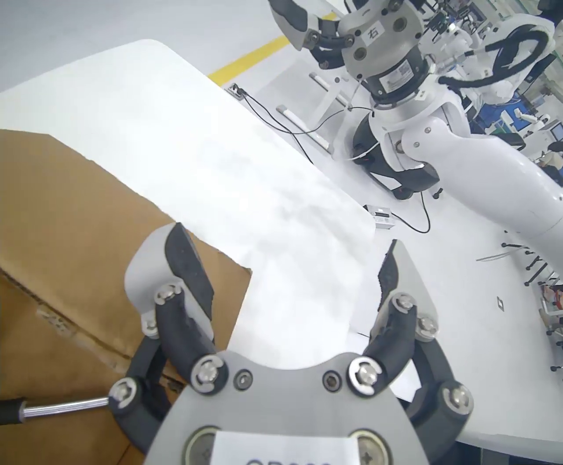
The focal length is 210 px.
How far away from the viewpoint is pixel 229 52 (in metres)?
1.432

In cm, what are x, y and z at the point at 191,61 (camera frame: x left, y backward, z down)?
(58.4, -123.9, -106.0)

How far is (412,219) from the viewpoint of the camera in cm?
157.5

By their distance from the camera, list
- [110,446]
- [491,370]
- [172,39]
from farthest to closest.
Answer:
[491,370], [172,39], [110,446]

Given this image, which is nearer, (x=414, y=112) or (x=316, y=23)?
(x=316, y=23)

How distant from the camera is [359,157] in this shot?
147.7cm

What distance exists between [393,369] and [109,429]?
10.36 inches

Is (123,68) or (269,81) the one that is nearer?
(123,68)

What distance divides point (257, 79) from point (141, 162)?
1513 millimetres

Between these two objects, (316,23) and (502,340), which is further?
(502,340)

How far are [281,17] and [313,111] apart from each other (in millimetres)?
1586

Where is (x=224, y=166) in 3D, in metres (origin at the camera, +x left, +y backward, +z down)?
(0.102, -0.346, -0.111)

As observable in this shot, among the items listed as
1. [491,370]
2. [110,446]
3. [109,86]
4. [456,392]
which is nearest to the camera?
[456,392]

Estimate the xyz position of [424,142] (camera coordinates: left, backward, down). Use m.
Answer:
(-0.170, -0.252, -0.111)

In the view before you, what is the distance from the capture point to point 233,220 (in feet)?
1.044

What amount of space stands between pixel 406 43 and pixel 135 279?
0.276 meters

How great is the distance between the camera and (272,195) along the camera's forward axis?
0.370 metres

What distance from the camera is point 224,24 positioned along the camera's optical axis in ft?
5.060

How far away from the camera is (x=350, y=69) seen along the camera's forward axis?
21.2cm

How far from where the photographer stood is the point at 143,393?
6.4 cm

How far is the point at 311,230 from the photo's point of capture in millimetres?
380

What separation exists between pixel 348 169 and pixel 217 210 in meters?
1.308

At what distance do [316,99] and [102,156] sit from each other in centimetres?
176.7
